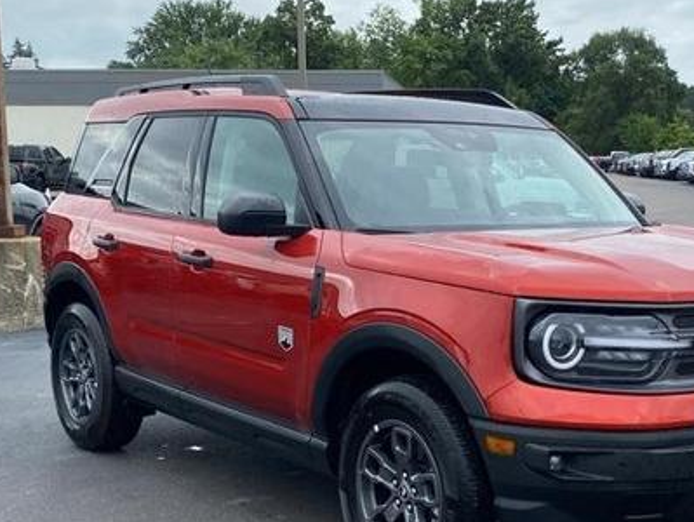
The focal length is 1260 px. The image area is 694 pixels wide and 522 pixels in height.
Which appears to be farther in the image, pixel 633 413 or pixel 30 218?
pixel 30 218

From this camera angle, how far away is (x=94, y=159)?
6.99 metres

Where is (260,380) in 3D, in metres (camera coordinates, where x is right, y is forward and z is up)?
(-0.35, 5.17, -0.49)

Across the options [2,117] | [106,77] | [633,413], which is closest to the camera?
[633,413]

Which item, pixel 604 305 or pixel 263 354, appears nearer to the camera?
pixel 604 305

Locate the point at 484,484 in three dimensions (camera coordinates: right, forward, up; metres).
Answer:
(0.44, 4.03, -0.72)

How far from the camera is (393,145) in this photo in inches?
211

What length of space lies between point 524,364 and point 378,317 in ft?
2.29

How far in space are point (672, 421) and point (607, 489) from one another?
0.94 feet

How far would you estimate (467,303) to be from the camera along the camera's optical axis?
161 inches

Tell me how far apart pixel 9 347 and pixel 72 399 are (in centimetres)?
385

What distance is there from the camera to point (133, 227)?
6239 millimetres

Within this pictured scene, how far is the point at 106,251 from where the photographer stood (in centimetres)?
641

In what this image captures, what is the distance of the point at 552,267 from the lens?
401 cm

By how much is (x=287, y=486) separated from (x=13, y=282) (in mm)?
6123

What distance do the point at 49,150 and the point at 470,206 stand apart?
34.6ft

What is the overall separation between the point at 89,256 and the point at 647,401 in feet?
11.9

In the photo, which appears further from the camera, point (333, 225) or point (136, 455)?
point (136, 455)

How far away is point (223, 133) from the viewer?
5766 millimetres

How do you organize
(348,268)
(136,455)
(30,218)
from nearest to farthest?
1. (348,268)
2. (136,455)
3. (30,218)

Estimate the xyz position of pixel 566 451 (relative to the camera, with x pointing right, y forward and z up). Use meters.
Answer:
(0.66, 3.74, -0.57)

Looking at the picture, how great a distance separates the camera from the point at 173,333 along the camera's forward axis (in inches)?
229

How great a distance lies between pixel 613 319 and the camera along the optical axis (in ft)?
12.6
